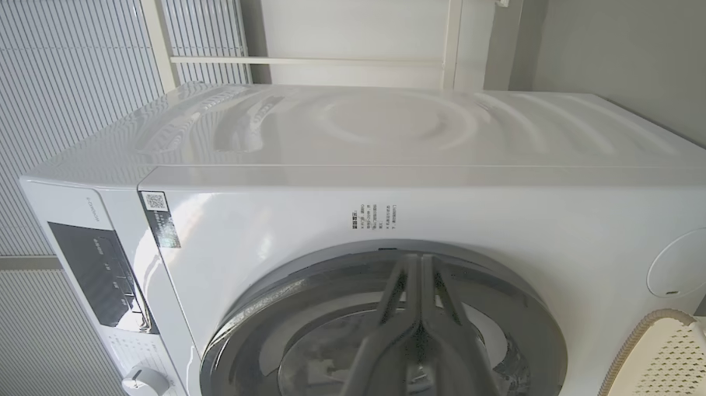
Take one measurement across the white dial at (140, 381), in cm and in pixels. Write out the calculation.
Actual size ≈ 5.5 cm
Edges: (126, 375), (163, 393)
Apparent size = √((163 - 126)² + (393 - 375)²) = 41 px
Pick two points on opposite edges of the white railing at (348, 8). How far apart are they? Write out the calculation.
Actual size ≈ 89.6 cm
Edges: (142, 8), (461, 8)
Apparent size = 461 - 142 = 319 px
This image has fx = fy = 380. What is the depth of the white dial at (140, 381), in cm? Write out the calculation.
Distance from the camera = focal length · actual size / apparent size = 380 · 5.5 / 41 = 51.0 cm
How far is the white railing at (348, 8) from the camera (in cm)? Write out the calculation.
Distance from the camera = focal length · actual size / apparent size = 380 · 89.6 / 319 = 106.7 cm
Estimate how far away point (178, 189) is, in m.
0.374
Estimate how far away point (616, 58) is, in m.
0.762
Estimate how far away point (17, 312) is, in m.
1.681
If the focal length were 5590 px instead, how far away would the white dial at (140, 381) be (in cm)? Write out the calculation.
Distance from the camera = focal length · actual size / apparent size = 5590 · 5.5 / 41 = 749.9 cm
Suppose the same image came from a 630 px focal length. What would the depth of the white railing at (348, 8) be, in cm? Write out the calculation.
Distance from the camera = focal length · actual size / apparent size = 630 · 89.6 / 319 = 177.0 cm
